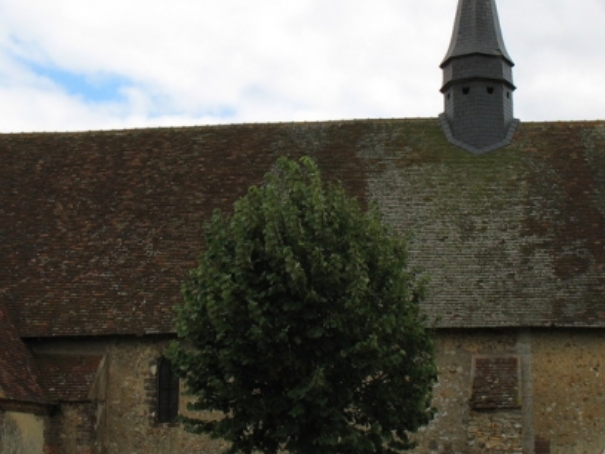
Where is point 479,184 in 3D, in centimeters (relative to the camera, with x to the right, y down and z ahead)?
(444, -106, 2338)

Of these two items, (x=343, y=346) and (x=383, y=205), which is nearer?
(x=343, y=346)

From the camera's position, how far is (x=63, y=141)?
26.8m

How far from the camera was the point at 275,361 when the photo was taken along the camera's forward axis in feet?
42.2

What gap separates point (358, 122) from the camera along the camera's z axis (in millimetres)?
26026

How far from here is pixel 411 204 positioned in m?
23.0

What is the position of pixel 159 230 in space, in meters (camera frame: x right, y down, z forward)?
(-3.52, 0.09, 23.13)

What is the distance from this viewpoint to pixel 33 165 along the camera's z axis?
85.3 ft

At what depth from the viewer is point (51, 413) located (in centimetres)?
2065

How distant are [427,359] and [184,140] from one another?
14.3 meters

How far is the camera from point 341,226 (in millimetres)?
13525

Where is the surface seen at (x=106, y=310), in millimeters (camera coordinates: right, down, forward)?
(-4475, 1908, 21450)

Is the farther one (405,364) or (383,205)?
(383,205)

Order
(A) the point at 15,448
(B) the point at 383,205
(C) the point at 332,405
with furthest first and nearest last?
(B) the point at 383,205 > (A) the point at 15,448 > (C) the point at 332,405

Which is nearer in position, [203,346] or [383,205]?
[203,346]

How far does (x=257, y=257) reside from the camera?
13212 millimetres

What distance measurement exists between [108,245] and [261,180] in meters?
4.15

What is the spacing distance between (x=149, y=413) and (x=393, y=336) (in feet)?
31.4

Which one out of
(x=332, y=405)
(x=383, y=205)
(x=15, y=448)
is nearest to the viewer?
(x=332, y=405)

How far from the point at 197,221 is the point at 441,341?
22.2ft

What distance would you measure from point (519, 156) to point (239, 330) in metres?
13.5

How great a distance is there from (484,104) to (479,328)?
743 centimetres

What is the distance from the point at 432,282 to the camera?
2096 centimetres
